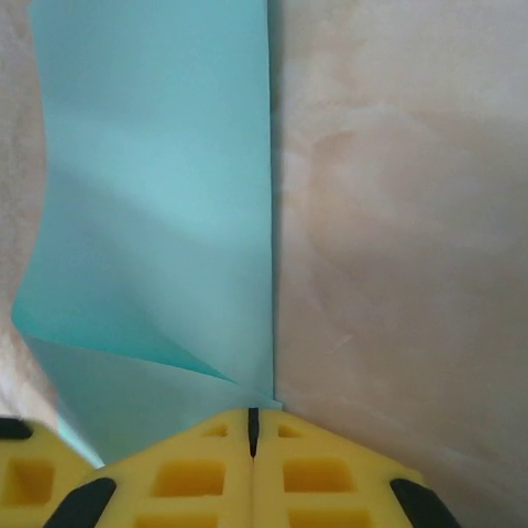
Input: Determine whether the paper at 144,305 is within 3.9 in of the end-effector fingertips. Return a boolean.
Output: True
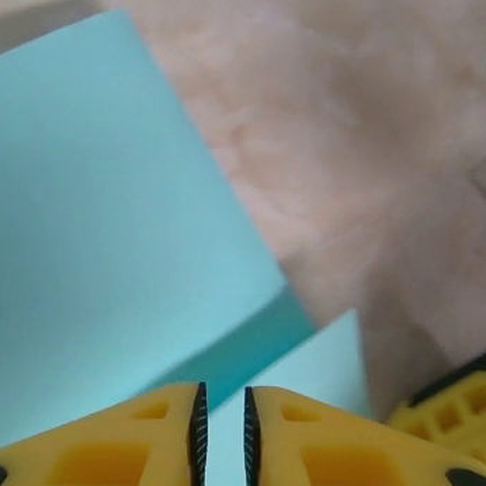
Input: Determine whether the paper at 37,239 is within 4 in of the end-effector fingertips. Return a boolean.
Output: True
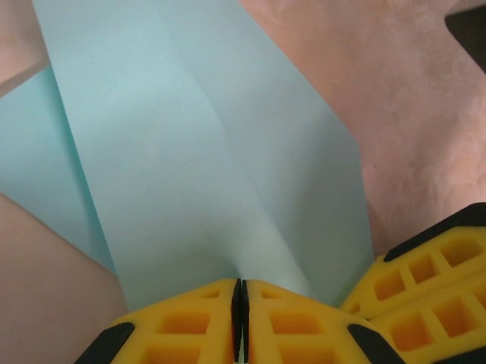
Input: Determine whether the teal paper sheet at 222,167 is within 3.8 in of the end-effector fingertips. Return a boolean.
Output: True
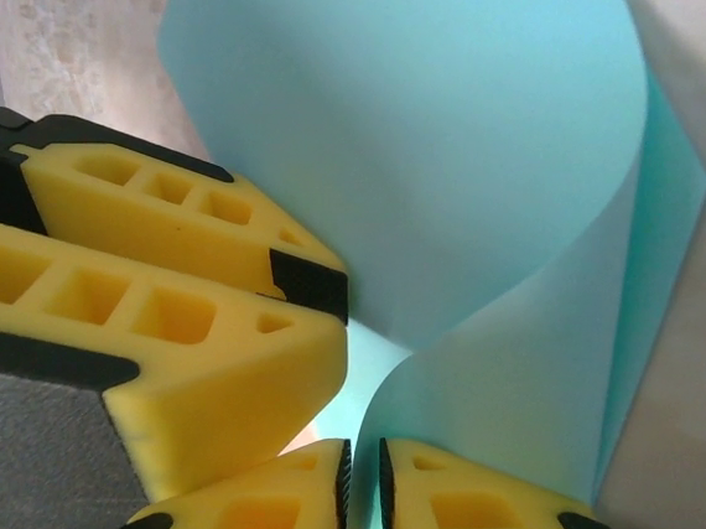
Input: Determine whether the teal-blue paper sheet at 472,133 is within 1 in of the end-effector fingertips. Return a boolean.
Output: False
